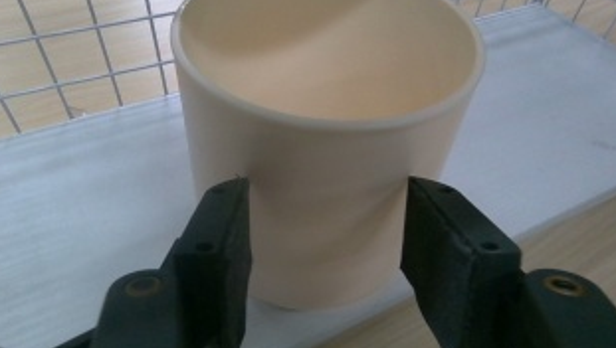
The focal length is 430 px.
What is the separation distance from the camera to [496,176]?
20.9 cm

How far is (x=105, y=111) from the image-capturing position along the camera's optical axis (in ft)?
0.720

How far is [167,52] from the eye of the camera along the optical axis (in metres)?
0.283

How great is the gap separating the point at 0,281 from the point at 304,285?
0.115 m

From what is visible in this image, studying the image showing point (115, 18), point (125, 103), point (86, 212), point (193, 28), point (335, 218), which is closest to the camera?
point (335, 218)

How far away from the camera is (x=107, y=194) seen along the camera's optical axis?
0.184m

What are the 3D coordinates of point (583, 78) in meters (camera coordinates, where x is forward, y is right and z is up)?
(0.272, 0.169, 0.059)

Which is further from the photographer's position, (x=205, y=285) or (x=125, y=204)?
(x=125, y=204)

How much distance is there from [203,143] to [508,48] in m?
0.253

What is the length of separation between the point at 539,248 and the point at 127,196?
0.189 metres

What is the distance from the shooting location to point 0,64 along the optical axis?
10.45 inches

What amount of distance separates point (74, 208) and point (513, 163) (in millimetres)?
206

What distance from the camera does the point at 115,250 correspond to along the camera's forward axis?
166mm

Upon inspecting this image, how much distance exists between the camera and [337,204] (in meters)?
0.098

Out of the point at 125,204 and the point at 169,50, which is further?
the point at 169,50

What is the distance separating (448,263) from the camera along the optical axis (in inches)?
3.12

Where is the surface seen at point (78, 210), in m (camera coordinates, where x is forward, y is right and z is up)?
(0.177, -0.098, -0.016)

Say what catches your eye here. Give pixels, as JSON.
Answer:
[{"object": "cream cup", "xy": [327, 127]}]
